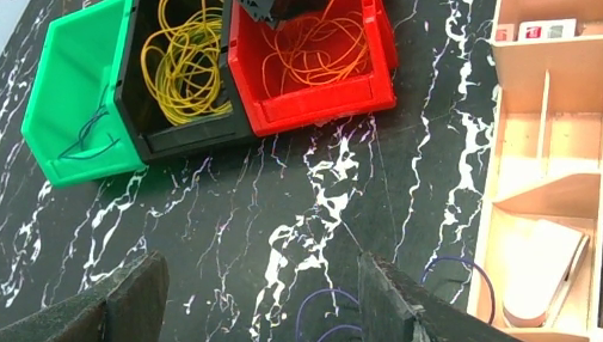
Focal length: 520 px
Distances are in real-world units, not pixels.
**Work out how far point x=370, y=144 is from point x=164, y=181.**
A string stretched from point x=370, y=144 to point x=164, y=181 would measure 21.0 cm.

**How far apart are point x=573, y=24 and point x=228, y=144 in real space, point to point?**
The distance from point x=573, y=24 to point x=228, y=144 is 28.0 cm.

**What depth would a depth sensor at the camera report for point x=522, y=116?**
Relative to the camera, point x=522, y=116 sits at a depth of 36.3 cm.

**Determine the distance from point x=522, y=116 to point x=205, y=176.**
The distance separating point x=522, y=116 and point x=205, y=176 is roughly 27.4 cm.

**Depth comparison between point x=205, y=176 and point x=573, y=24: which is farther?**
When point x=205, y=176 and point x=573, y=24 are compared by camera distance, the farther is point x=205, y=176.

**What's the camera depth reading for point x=228, y=144?**
The distance from the camera to point x=228, y=144 is 45.6 cm.

